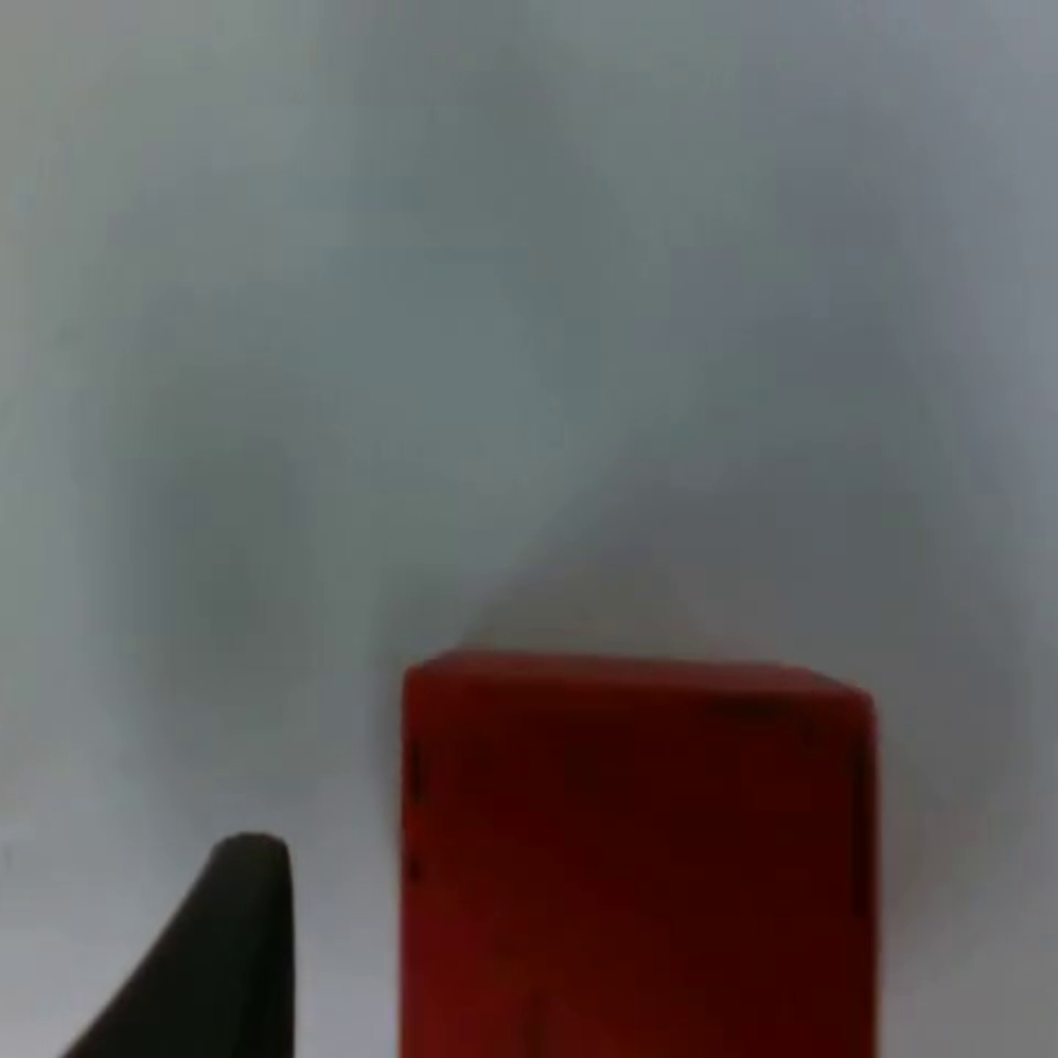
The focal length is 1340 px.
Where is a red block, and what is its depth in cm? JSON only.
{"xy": [635, 849], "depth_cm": 13.9}
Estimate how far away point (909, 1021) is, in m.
0.180
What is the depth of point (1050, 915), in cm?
17.7
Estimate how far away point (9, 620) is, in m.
0.205
